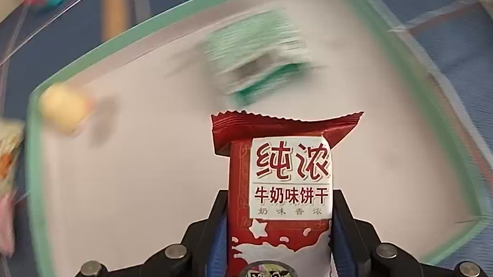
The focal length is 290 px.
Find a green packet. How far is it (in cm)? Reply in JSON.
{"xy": [259, 52], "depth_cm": 18.6}
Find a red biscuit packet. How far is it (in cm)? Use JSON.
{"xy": [279, 209], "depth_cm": 10.3}
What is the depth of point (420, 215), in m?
0.163
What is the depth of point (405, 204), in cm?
16.7
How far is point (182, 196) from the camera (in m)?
0.182
